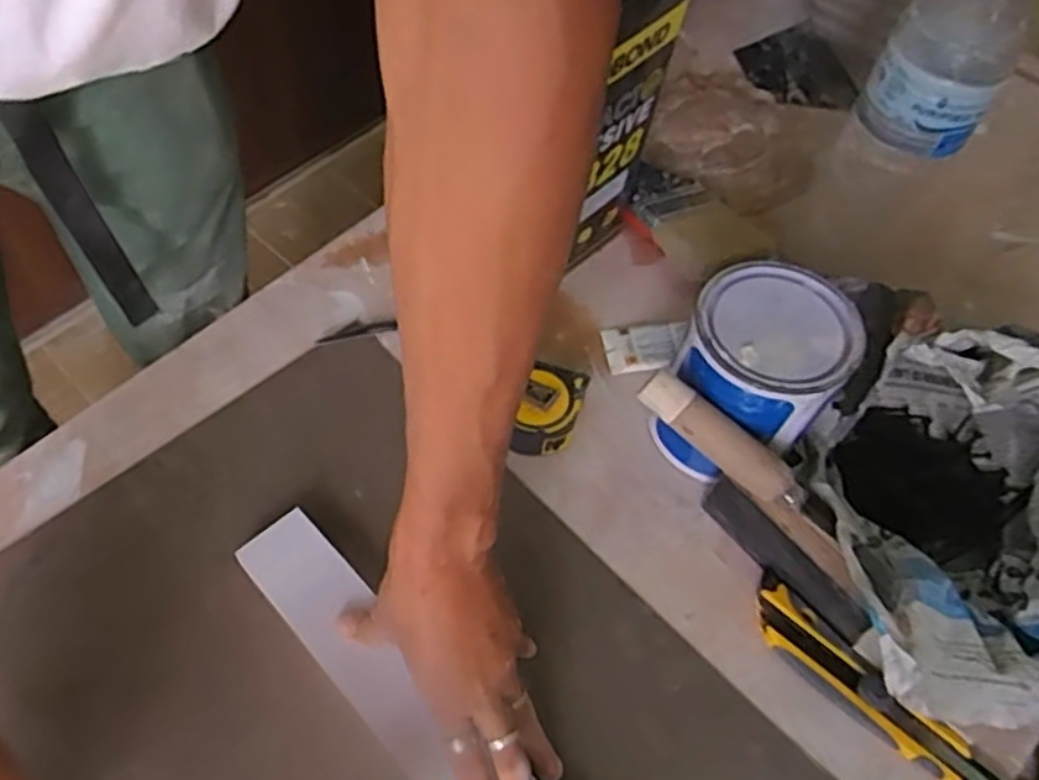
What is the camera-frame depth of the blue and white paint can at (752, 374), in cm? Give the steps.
Edge pixels: (790, 264), (707, 482)
Real size parallel to the image plane: about 15.9 cm
Size in the image = sqrt((790 - 707)^2 + (482 - 264)^2) = 233 px
Focal length: about 800 px
Distance from the camera = focal length * real size / size in the image = 800 * 15.9 / 233 = 54.6 cm
